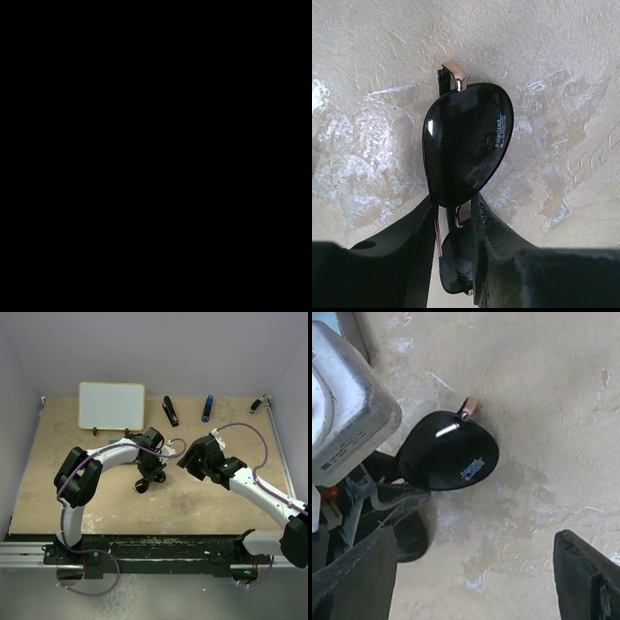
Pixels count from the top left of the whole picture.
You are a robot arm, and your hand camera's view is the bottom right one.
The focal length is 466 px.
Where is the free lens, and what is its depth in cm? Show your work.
Pixel: (450, 460)
Opposite edges: (409, 436), (487, 475)
Size in the image = √((487 − 409)² + (475 − 436)²) = 87 px
Real size ≈ 5.5 cm
Distance from the camera = focal length × real size / size in the image = 466 × 5.5 / 87 = 29.5 cm
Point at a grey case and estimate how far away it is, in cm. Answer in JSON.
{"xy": [346, 314], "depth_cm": 30.5}
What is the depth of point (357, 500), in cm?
20.0
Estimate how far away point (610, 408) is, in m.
0.24
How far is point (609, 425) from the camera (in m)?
0.24
